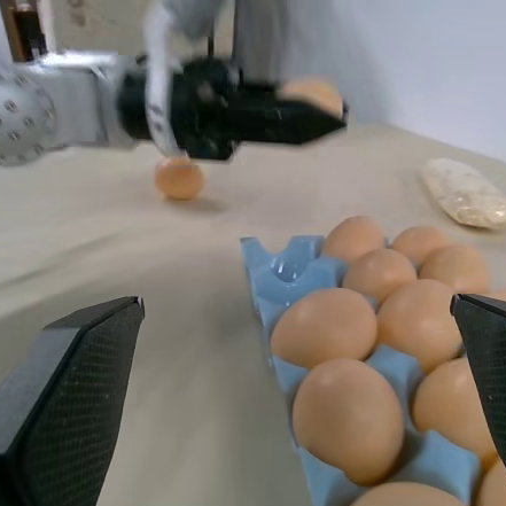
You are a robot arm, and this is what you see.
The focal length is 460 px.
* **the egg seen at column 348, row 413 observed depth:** 16.4 cm
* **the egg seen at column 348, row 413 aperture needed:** 4.2 cm
